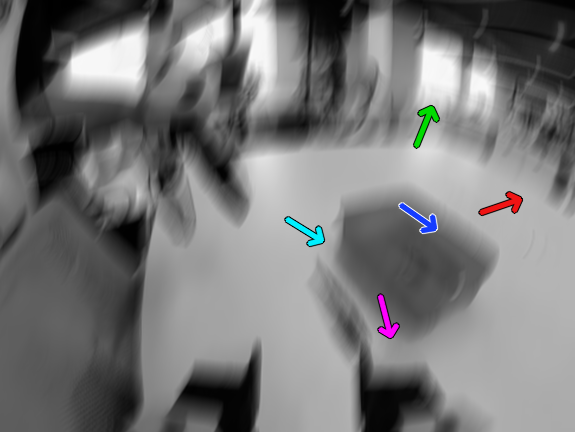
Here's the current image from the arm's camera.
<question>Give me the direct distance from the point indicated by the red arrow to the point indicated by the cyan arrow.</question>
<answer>59.2 cm.</answer>
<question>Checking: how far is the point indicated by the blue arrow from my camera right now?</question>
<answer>28.6 cm.</answer>
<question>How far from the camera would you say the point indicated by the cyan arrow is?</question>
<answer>33.4 cm.</answer>
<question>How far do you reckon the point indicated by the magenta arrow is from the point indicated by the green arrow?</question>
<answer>347.8 cm.</answer>
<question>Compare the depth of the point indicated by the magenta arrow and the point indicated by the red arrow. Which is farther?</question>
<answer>The point indicated by the red arrow.</answer>
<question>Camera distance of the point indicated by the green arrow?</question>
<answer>272.7 cm.</answer>
